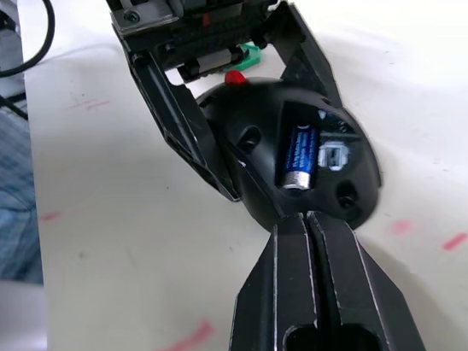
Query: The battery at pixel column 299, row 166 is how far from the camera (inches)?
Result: 5 in
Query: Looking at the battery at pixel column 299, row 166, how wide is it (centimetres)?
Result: 1 cm
